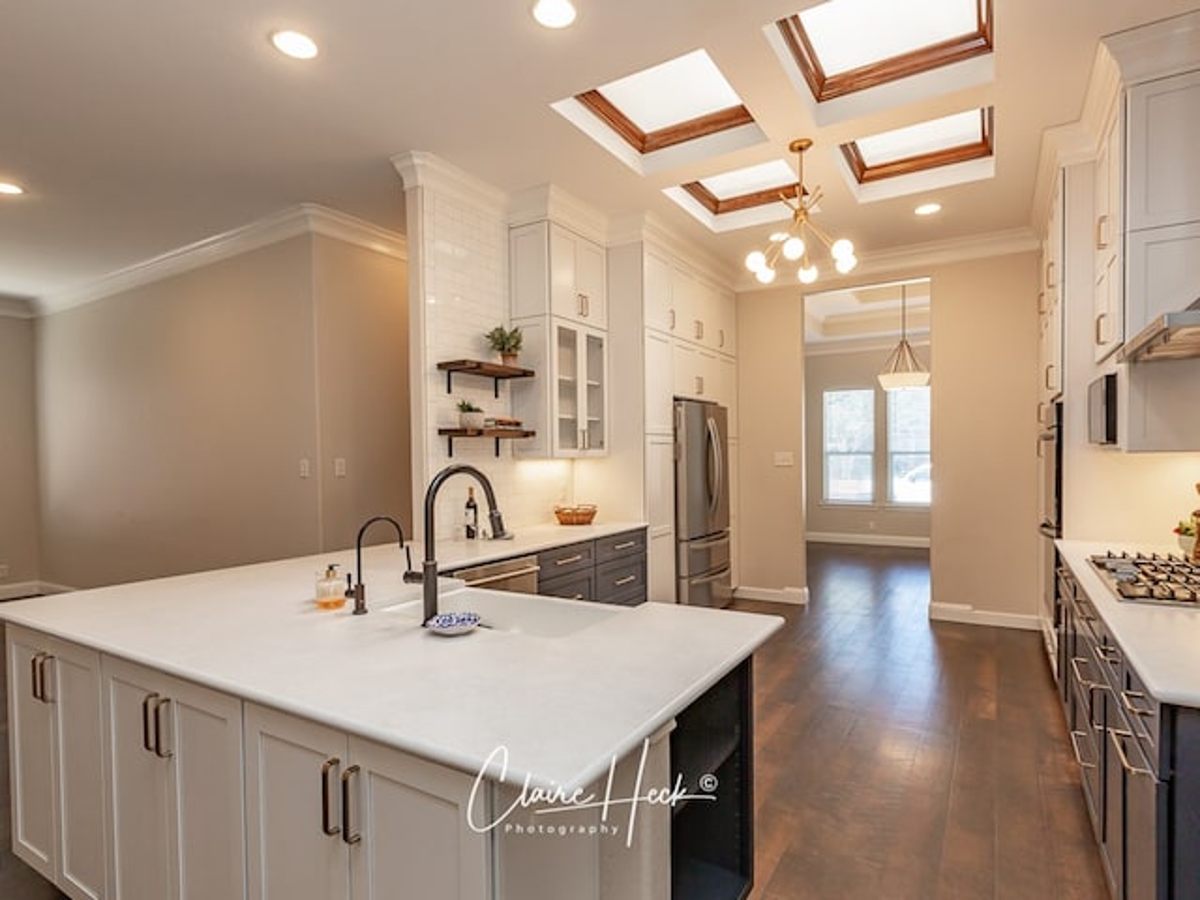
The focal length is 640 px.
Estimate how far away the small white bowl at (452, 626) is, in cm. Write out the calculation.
Edge pixels: (425, 624), (480, 624)
Actual span ≈ 14.2 cm
Span in pixels = 480 - 425 = 55 px
Distance from the camera = focal length * actual span / span in pixels = 640 * 14.2 / 55 = 165.2 cm
